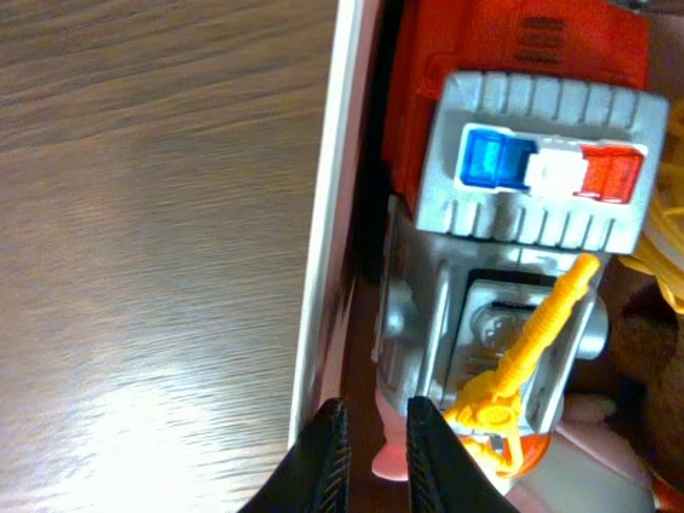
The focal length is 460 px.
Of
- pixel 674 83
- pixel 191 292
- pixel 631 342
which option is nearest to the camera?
pixel 674 83

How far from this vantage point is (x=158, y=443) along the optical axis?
0.20 metres

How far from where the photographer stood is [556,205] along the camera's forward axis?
0.312 ft

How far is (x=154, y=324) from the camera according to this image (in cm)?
18.4

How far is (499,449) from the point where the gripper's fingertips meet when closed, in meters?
0.03

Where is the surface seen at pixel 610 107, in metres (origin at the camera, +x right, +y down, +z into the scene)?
(0.055, -0.030, 0.089)

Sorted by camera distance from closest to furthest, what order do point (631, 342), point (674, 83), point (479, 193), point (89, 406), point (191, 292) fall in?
point (479, 193)
point (674, 83)
point (631, 342)
point (191, 292)
point (89, 406)

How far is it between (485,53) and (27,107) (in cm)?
15.2

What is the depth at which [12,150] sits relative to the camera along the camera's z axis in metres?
0.17

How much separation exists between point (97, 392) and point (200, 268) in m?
0.08

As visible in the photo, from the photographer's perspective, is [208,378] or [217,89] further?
[208,378]

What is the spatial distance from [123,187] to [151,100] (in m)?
0.03

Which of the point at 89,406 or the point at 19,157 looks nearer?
the point at 19,157

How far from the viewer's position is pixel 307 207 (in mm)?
162

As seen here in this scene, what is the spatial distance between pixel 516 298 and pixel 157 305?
13.5cm

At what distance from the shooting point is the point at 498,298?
10.2 centimetres

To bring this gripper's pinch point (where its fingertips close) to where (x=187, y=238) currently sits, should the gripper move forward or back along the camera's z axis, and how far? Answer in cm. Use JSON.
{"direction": "forward", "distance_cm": 7.6}

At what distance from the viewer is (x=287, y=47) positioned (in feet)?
0.48

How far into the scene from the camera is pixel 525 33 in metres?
0.10

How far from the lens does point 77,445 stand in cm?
21.1

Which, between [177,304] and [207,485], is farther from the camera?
[207,485]

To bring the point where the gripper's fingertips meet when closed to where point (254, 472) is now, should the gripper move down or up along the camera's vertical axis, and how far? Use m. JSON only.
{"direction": "down", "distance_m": 0.060}

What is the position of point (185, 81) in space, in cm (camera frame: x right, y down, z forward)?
(-5.0, -5.6, 15.4)

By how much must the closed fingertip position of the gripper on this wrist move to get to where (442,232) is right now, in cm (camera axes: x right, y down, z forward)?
(1.5, -3.9, 0.7)

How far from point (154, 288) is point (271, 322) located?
45mm

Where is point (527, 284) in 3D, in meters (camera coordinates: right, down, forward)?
(0.042, 0.006, 0.102)
